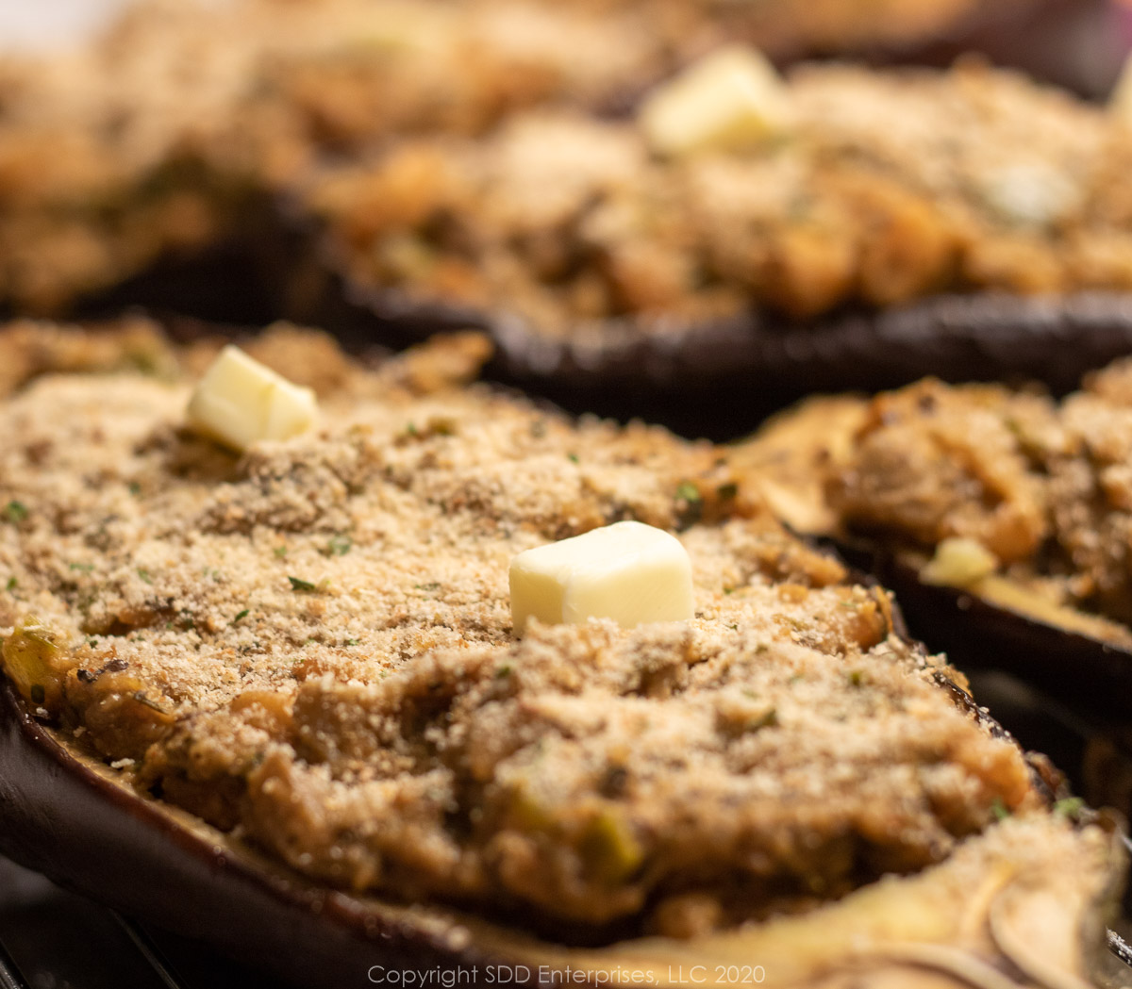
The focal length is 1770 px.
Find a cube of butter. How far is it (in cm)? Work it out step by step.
Pixel: (604, 578)
Edge pixels: (510, 587), (690, 569)
Size in the image = √((690 - 510)² + (587 - 569)²) = 181 px
Actual size ≈ 1.5 cm
Distance from the camera = focal length × actual size / size in the image = 1770 × 1.5 / 181 = 14.7 cm
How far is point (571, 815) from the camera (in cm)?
12.7
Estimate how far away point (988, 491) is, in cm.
18.3
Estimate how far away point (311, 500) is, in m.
0.170
